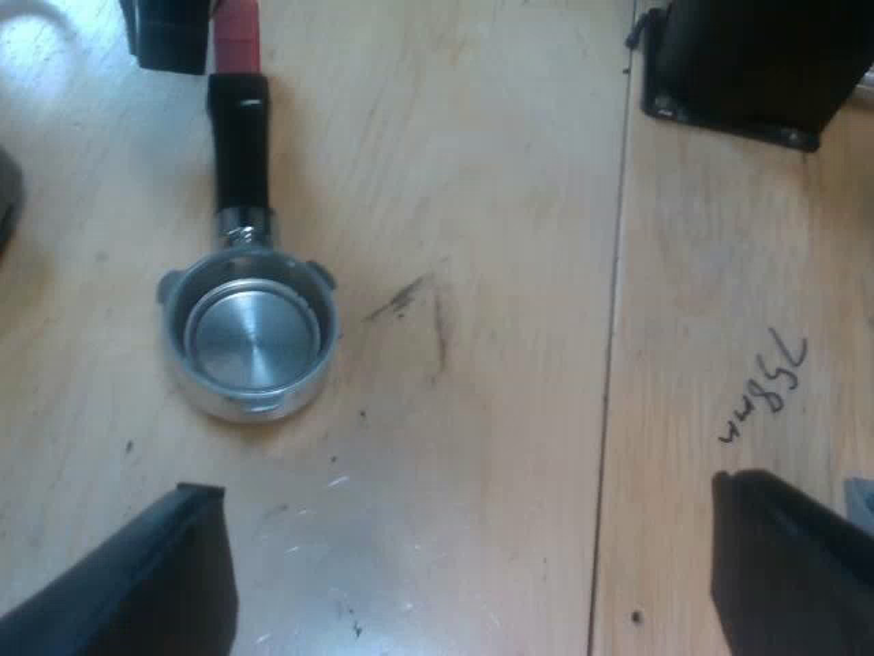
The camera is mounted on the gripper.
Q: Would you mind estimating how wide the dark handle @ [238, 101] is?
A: 22 millimetres wide.
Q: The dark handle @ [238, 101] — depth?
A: Depth: 353 millimetres.
